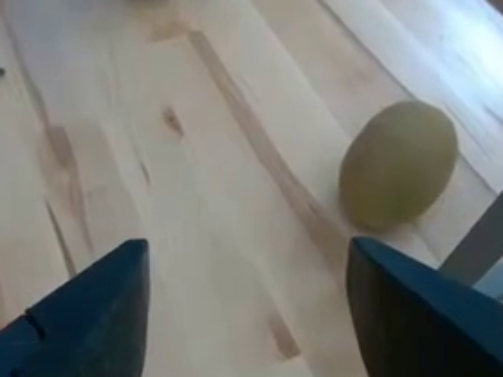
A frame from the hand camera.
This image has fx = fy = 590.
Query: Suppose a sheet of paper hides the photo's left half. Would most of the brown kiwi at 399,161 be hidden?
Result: no
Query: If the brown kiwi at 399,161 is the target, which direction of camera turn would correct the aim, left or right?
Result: right
